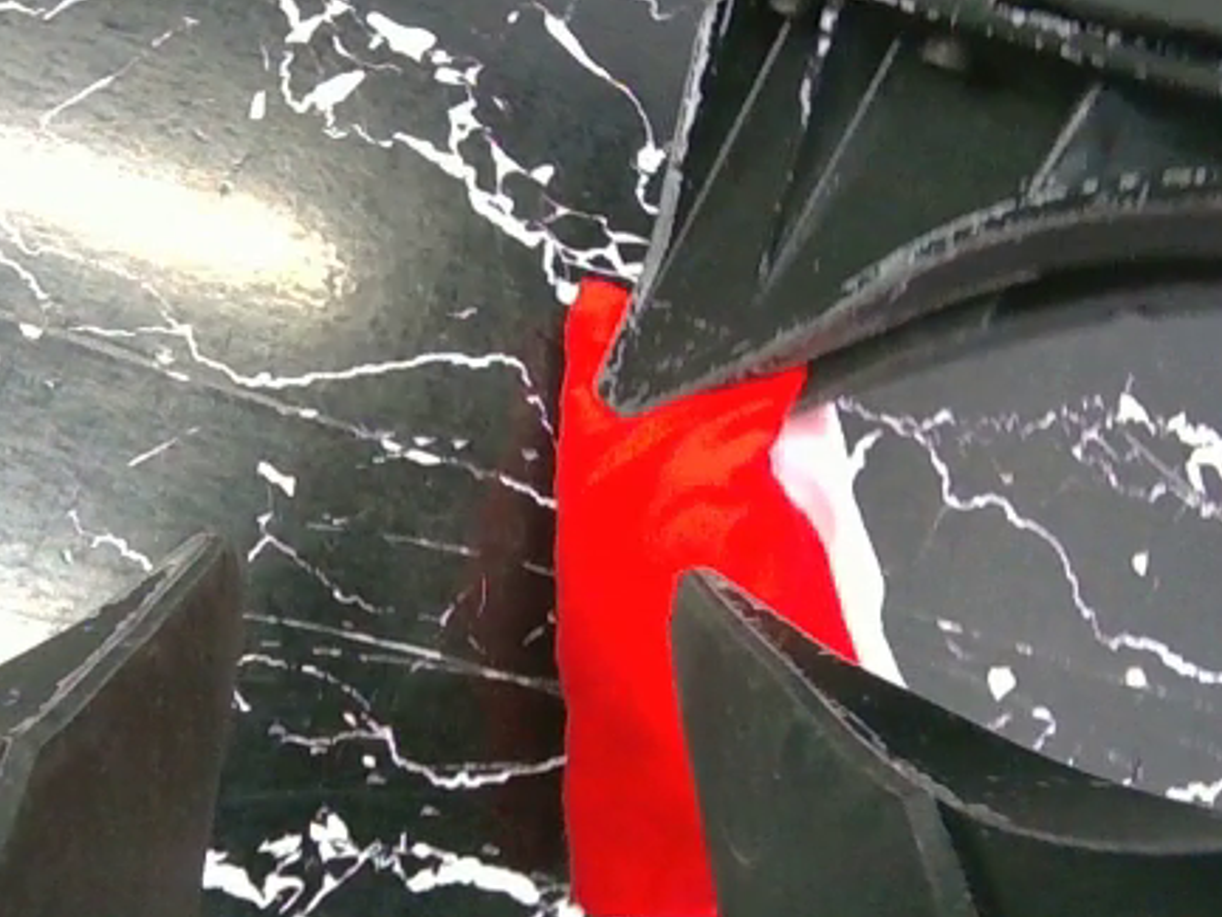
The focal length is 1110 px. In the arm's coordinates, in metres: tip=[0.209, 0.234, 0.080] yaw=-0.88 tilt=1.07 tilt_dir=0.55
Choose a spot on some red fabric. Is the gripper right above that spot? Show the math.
Red fabric: pixel (667, 489)
Spot straight below the gripper: (358, 613)
Gap right in the picture ≈ 0.044 m
Gap up in the picture ≈ 0.019 m
Picture right, in the arm's axes = (cos(yaw), sin(yaw)) = (cos(-0.88), sin(-0.88)) = (0.637, -0.771)
Picture up, in the arm's axes = (-sin(yaw), cos(yaw)) = (0.771, 0.637)
Move = gap right × picture right + gap up × picture up = 0.044 × (0.637, -0.771) + 0.019 × (0.771, 0.637) = (0.043, -0.022) m
Goal = tip + move = (0.209, 0.234) + (0.043, -0.022) = (0.252, 0.212) m
Distance to move = √(0.043² + (-0.022)²) = 0.048 m
Lined up (within 0.02 m)? 0.048 ≥ 0.02, so no
